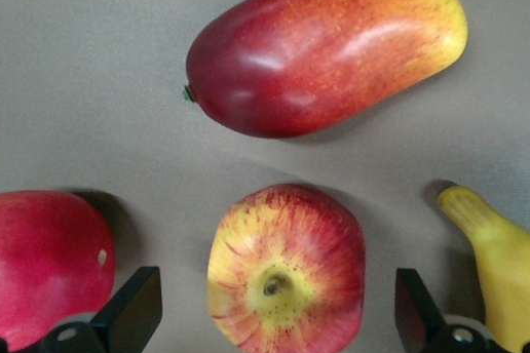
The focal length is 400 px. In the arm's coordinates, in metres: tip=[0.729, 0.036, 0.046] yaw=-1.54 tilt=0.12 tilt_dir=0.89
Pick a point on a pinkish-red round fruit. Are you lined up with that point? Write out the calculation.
Pinkish-red round fruit: at (33, 263)
Where the gripper would land: (278, 290)
Gap right in the picture ≈ -0.102 m
Gap up in the picture ≈ 0.012 m
Picture right, in the arm's axes = (cos(yaw), sin(yaw)) = (cos(-1.54), sin(-1.54)) = (0.031, -1.000)
Picture up, in the arm's axes = (-sin(yaw), cos(yaw)) = (1.000, 0.031)
Move = gap right * picture right + gap up * picture up = -0.102 * (0.031, -1.000) + 0.012 * (1.000, 0.031) = (0.009, 0.102) m
New position = tip + move = (0.729, 0.036) + (0.009, 0.102) = (0.738, 0.138) m
Length of the move = sqrt(0.009^2 + 0.102^2) = 0.102 m
Lined up (within 0.02 m)? 0.102 >= 0.02, so no
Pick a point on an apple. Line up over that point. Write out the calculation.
Apple: at (285, 273)
Where the gripper would land: (278, 290)
Gap right in the picture ≈ 0.005 m
Gap up in the picture ≈ 0.012 m
Picture right, in the arm's axes = (cos(yaw), sin(yaw)) = (cos(-1.54), sin(-1.54)) = (0.031, -1.000)
Picture up, in the arm's axes = (-sin(yaw), cos(yaw)) = (1.000, 0.031)
Move = gap right * picture right + gap up * picture up = 0.005 * (0.031, -1.000) + 0.012 * (1.000, 0.031) = (0.012, -0.005) m
New position = tip + move = (0.729, 0.036) + (0.012, -0.005) = (0.741, 0.031) m
Length of the move = sqrt(0.012^2 + (-0.005)^2) = 0.013 m
Lined up already (within 0.02 m)? 0.013 < 0.02, so yes
